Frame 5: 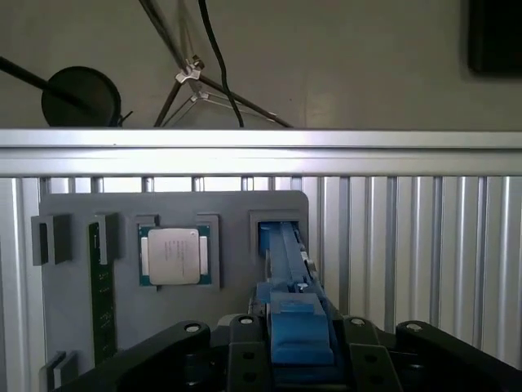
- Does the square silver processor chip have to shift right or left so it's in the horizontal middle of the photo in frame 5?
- right
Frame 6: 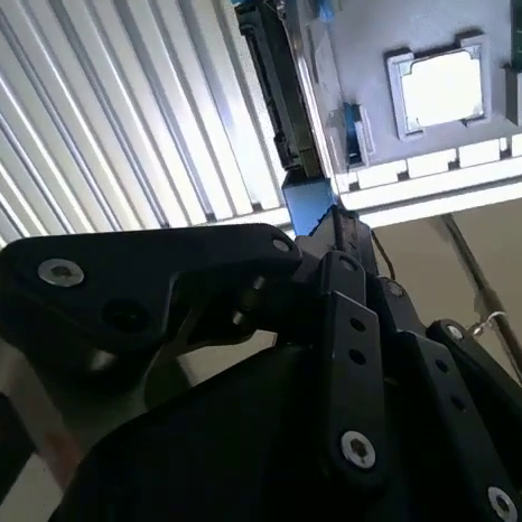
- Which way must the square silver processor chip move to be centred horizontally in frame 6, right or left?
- left
